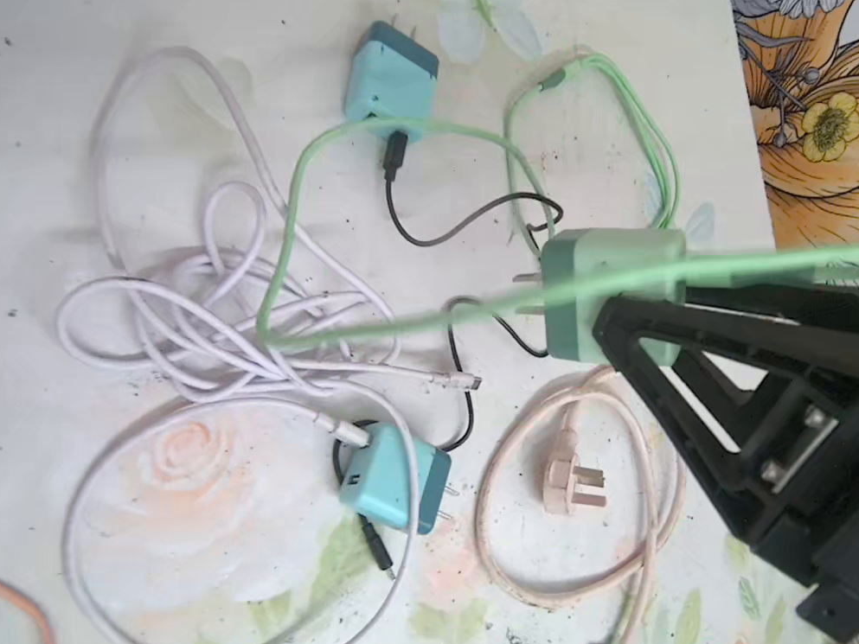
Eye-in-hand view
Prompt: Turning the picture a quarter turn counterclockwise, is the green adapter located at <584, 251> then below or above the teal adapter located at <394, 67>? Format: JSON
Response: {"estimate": "above"}

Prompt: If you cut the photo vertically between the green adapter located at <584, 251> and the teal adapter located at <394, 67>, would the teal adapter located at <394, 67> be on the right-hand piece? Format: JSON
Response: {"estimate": "no"}

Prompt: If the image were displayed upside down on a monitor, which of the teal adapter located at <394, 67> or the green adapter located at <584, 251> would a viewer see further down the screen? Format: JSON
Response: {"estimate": "the teal adapter"}

